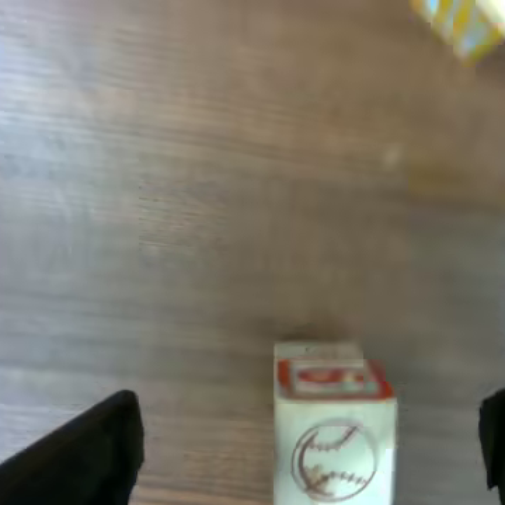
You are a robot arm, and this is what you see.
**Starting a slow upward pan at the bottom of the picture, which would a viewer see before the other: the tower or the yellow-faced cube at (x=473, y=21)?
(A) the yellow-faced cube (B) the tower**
B

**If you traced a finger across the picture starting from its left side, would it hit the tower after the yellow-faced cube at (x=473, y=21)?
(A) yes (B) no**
B

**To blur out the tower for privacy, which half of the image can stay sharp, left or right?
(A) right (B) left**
B

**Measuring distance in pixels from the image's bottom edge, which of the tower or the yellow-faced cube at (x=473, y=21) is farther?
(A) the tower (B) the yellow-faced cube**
B

